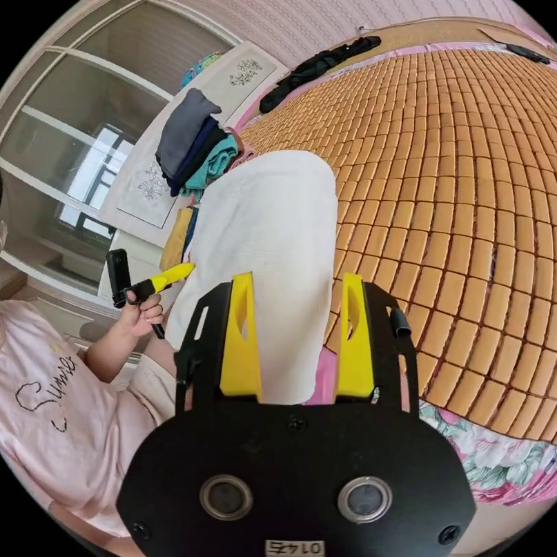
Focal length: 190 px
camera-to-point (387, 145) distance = 24.6 cm.
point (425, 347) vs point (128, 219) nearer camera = Point (425, 347).
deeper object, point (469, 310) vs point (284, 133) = Point (284, 133).
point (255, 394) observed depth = 6.0 cm.
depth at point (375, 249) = 21.3 cm.
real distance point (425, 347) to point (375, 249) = 12.6 cm.
